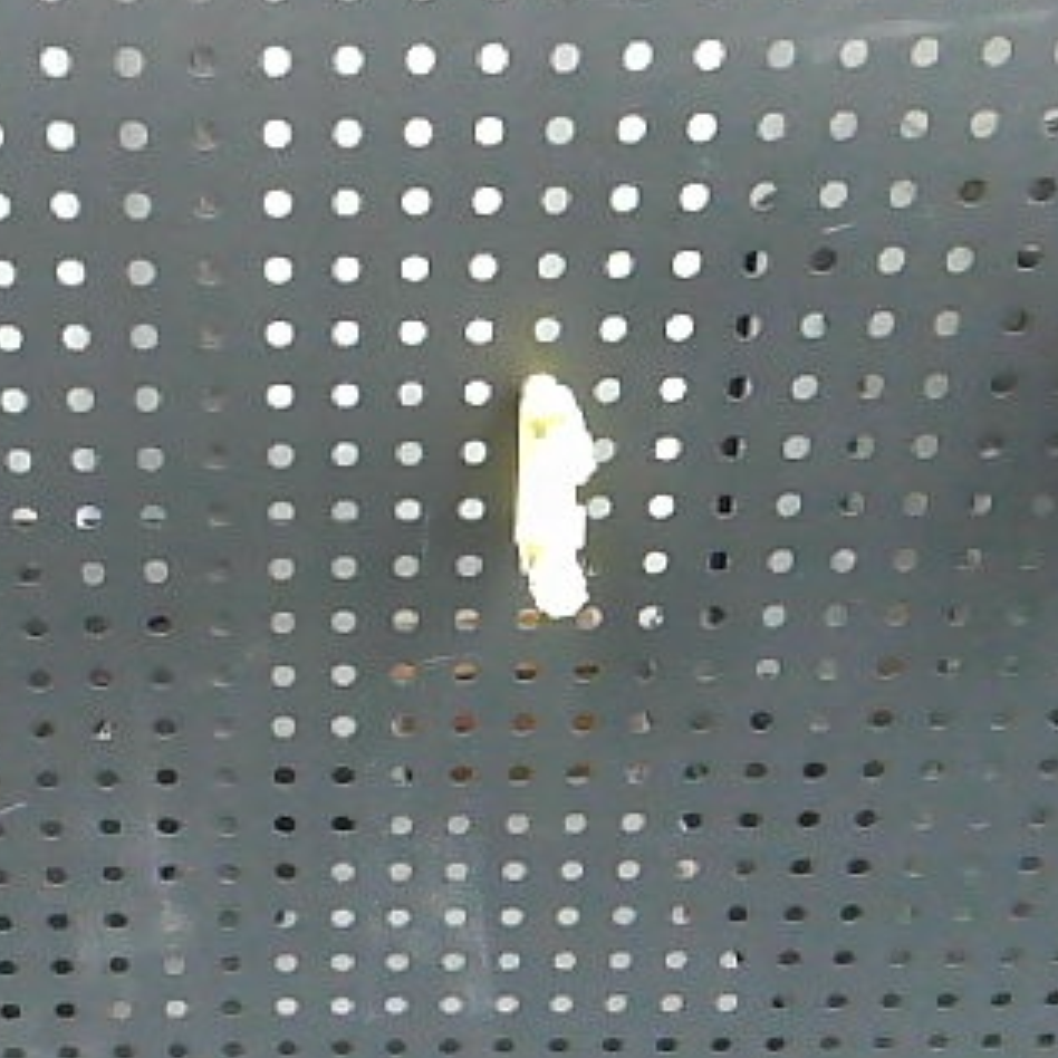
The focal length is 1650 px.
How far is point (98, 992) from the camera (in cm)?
47.2
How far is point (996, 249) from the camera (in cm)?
38.5
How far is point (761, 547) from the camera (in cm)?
41.4
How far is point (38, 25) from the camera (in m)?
0.354
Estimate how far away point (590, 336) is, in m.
0.387
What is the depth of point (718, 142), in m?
0.370
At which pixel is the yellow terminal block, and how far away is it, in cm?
(550, 520), 36.7 cm
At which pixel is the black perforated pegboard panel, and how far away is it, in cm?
(21, 510), 40.4 cm
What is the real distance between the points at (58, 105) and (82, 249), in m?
0.032
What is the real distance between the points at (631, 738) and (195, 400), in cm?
14.8
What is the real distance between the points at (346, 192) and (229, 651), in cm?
12.4
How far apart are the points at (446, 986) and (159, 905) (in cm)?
8.6
